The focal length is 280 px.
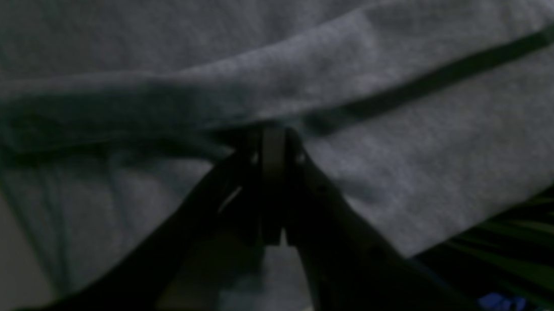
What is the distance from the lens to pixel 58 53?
0.380 feet

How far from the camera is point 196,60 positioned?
0.407 ft

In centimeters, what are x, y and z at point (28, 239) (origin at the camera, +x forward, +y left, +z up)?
(11.6, 10.9, -3.7)

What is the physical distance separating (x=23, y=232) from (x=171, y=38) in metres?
0.11

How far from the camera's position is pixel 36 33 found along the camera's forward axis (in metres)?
0.12

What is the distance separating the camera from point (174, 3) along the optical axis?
12.0 centimetres

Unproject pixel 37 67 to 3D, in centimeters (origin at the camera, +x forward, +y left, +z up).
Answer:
(11.5, 10.3, 3.8)

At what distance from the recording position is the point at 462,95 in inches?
5.36

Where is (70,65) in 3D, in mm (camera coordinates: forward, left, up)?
(117, 89, 39)

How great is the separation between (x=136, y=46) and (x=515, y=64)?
18.1cm

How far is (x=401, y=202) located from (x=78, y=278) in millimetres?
149

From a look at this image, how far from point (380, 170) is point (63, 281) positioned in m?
0.15

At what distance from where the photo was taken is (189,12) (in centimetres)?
12.2

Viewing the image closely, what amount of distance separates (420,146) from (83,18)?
0.531 ft

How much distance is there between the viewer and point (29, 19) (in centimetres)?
11.4

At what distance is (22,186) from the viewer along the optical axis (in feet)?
0.37

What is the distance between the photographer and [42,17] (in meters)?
0.11
